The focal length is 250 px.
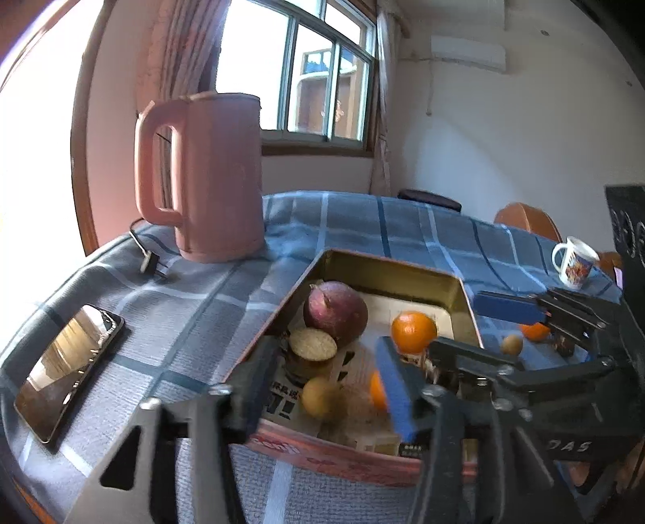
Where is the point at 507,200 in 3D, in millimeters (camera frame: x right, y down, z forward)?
(1832, -770, 1897)

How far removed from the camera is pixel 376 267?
0.843 feet

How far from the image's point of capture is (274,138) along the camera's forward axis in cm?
126.5

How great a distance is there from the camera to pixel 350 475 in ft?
0.320

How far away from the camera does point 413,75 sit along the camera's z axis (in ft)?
6.081

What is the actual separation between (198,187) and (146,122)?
0.368ft

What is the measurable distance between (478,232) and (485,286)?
183 mm

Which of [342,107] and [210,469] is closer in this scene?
[210,469]

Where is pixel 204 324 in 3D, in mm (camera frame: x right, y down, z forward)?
(-105, 41, 197)

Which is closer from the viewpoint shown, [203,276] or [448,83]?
[203,276]

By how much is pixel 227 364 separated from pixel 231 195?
0.213 meters

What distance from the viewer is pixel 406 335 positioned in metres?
0.183

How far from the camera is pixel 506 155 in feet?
5.638

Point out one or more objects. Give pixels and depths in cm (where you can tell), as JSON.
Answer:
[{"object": "yellowish fruit", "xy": [320, 396], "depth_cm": 13.1}, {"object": "box", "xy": [355, 460], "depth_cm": 8.6}, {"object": "orange", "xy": [377, 391]}]

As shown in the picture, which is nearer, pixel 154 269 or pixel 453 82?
pixel 154 269

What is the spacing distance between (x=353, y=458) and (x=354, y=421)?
57mm

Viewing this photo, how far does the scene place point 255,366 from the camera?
0.319ft

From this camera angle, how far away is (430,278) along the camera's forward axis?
243 mm
